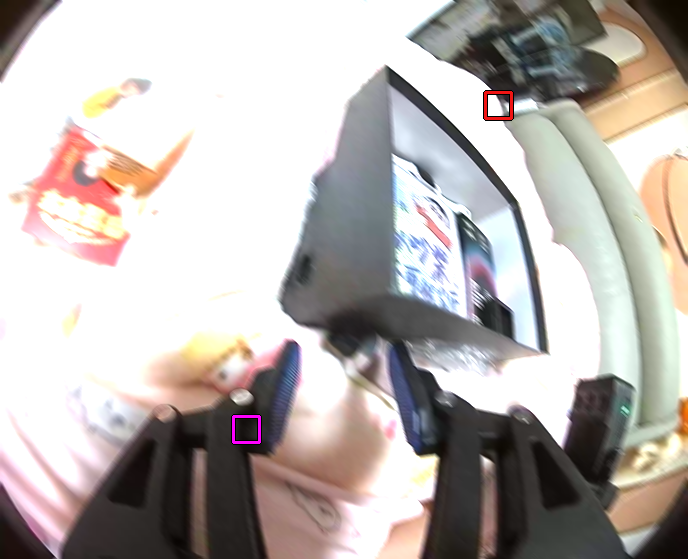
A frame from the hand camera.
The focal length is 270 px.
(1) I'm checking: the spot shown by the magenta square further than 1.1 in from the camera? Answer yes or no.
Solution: yes
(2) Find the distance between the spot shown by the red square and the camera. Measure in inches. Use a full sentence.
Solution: The depth of the spot shown by the red square is 31.4 in.
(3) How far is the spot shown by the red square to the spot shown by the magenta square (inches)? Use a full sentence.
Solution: The spot shown by the red square and the spot shown by the magenta square sit about 50.5 in from each other.
